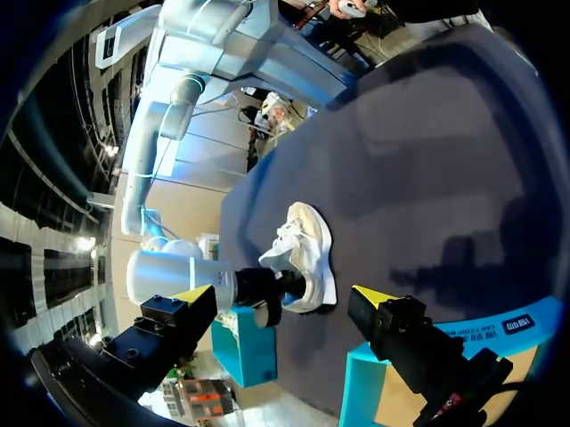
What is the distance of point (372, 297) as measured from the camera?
8.0 centimetres

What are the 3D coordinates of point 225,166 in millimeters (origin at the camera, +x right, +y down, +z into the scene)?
(-820, -731, 2533)

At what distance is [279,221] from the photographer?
0.658 meters

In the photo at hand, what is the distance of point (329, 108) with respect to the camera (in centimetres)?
52.1

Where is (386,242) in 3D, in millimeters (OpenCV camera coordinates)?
(206, 49, 333)

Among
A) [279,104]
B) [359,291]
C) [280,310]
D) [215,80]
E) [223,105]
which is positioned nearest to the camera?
[359,291]

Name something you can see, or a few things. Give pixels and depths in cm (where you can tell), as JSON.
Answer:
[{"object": "shoebox", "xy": [499, 331]}, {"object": "shoe", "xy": [304, 245], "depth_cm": 41.8}]

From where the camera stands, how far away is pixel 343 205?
0.440m

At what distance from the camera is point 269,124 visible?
2.435m

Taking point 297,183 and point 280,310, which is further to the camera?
point 297,183

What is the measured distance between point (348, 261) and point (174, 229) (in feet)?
7.105

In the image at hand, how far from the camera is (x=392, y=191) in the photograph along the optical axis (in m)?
0.336

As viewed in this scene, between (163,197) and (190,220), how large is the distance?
455 millimetres

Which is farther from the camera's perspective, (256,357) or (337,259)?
(256,357)

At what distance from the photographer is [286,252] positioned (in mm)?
397

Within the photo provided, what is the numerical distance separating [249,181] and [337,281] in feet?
2.223

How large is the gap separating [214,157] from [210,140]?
0.284 meters

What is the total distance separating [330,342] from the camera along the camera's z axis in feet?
1.266
